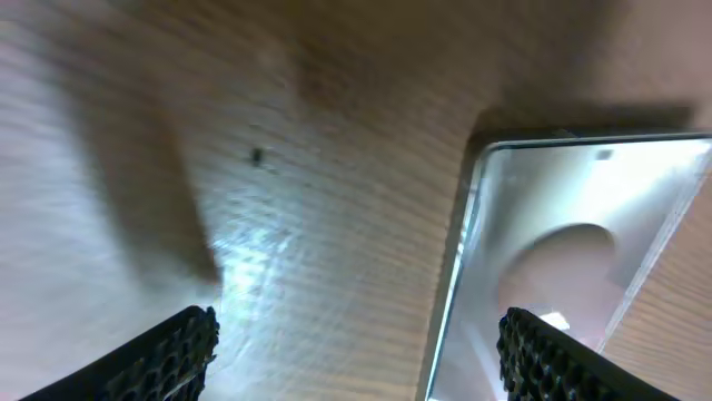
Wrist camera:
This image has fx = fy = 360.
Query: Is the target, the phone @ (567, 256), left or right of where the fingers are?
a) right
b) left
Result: a)
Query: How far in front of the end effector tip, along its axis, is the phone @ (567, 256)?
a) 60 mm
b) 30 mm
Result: b)
